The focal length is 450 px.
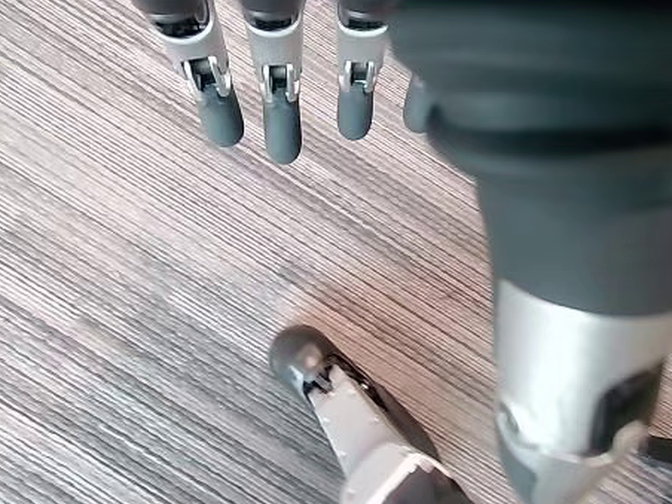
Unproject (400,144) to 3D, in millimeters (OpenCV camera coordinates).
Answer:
(68, -115, 478)

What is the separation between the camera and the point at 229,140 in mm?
167

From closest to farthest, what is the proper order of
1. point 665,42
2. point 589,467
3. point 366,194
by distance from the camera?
point 665,42, point 589,467, point 366,194

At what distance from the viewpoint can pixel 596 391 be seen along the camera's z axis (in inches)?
2.75

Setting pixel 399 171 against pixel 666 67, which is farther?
pixel 399 171

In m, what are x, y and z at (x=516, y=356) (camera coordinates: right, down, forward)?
(0.028, 0.016, 0.074)

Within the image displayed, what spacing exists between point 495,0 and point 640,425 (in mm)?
67

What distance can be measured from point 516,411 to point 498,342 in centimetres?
1.1

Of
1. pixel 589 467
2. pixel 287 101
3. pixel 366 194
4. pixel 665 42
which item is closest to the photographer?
pixel 665 42

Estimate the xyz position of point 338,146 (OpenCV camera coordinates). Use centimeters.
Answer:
(0.2, -11.0, 46.2)

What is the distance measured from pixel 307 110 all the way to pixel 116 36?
0.205 meters

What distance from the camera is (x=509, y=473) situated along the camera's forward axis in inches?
3.49

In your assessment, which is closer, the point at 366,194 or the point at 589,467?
the point at 589,467

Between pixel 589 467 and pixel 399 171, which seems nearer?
pixel 589 467

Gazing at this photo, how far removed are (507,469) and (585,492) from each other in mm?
13

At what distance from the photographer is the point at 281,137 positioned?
0.174 m

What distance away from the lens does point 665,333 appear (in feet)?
0.215

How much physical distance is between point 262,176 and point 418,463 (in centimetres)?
29.4

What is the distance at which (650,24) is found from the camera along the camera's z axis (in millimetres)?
46

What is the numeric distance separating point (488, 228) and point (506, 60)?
2.6 cm

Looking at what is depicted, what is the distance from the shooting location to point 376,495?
0.760 feet

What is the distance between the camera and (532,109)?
0.054 meters

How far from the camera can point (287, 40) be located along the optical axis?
123 mm
